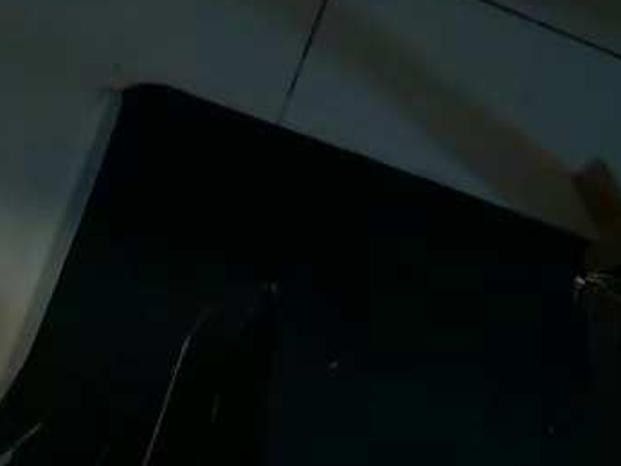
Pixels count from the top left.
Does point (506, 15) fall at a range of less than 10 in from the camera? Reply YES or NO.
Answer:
NO
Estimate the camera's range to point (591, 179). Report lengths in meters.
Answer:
0.703 m
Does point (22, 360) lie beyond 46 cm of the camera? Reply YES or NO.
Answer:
YES
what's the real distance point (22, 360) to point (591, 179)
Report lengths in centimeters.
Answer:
55.8 cm
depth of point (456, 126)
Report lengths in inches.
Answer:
27.7 in
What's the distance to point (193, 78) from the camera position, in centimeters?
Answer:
69.1 cm
